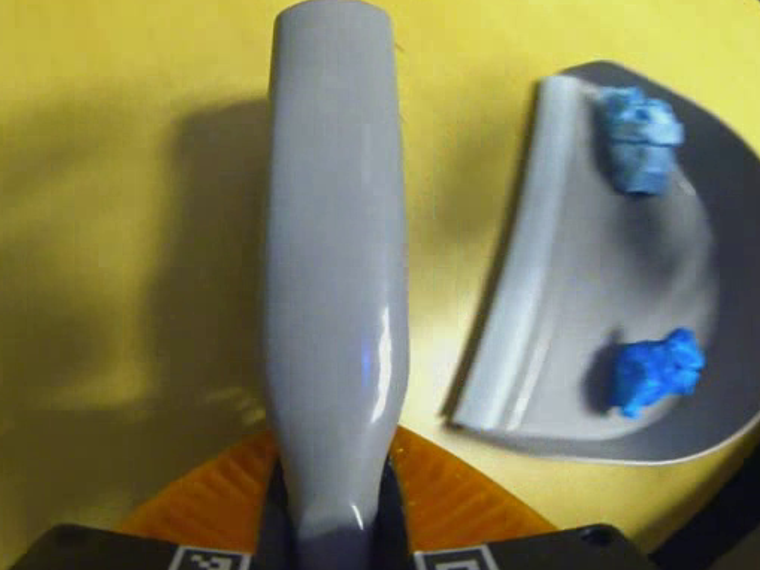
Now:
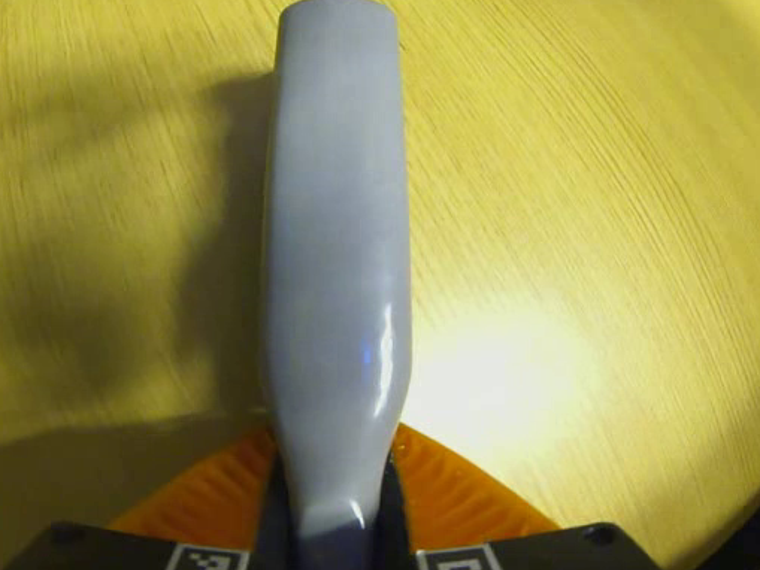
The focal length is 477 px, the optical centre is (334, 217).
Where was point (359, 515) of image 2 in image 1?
on the gripper
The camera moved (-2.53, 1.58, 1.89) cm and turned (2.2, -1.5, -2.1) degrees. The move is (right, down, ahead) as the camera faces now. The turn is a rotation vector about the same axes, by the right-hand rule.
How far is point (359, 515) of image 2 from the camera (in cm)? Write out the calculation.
Same point in image 1: it moves with the camera, so can't triangulate
Depth ≈ 7.9 cm
